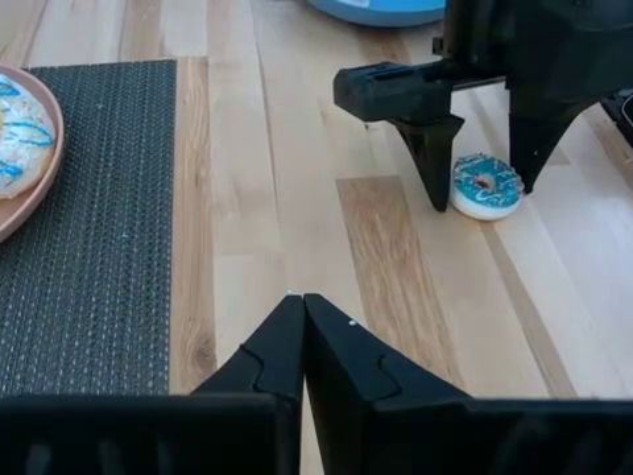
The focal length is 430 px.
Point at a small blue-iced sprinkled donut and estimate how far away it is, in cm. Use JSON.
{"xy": [488, 182], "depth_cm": 28.0}
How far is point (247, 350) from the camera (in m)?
0.074
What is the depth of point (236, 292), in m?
0.257
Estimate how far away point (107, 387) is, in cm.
22.7
